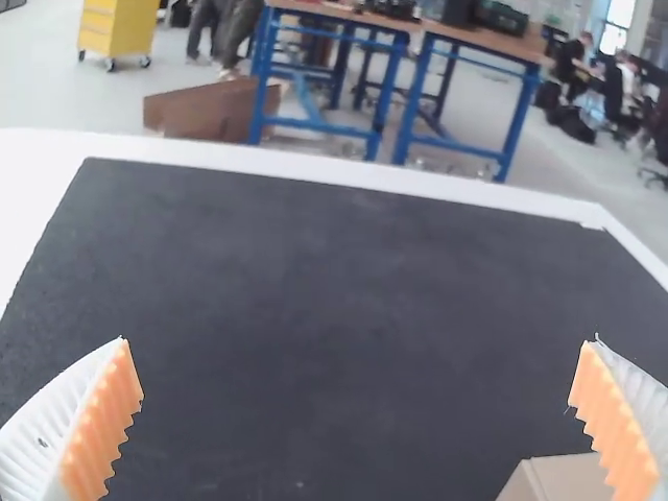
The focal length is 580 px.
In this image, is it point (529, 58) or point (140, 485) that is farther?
point (529, 58)

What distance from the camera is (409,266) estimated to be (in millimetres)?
768

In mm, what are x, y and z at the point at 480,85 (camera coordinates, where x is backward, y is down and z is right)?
(-6942, -2251, 1542)

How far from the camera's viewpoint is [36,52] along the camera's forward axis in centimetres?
454.9

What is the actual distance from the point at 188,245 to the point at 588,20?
7.87 m

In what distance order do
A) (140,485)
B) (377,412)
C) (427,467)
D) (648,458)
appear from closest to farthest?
(648,458), (140,485), (427,467), (377,412)

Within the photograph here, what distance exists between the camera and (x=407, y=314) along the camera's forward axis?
664mm

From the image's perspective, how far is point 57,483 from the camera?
0.08 metres

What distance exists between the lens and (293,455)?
1.432 ft

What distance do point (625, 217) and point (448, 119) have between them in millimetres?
1723

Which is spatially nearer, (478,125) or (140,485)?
(140,485)

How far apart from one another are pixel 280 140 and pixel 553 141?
3.31 m

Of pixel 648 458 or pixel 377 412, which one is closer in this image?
pixel 648 458

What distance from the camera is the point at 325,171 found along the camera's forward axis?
100.5 cm

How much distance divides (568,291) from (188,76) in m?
4.41

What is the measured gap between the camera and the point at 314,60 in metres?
4.93

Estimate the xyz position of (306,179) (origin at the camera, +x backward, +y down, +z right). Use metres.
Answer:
(-0.958, -0.137, -0.090)

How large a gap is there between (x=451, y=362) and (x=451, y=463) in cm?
14.9

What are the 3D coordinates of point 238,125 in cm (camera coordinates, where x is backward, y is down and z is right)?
(-318.0, -77.8, -69.9)

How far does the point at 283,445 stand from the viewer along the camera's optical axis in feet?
1.45

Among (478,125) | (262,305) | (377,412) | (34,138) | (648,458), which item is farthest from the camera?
(478,125)

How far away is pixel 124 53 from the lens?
14.063 ft

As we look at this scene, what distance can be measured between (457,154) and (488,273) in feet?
11.11
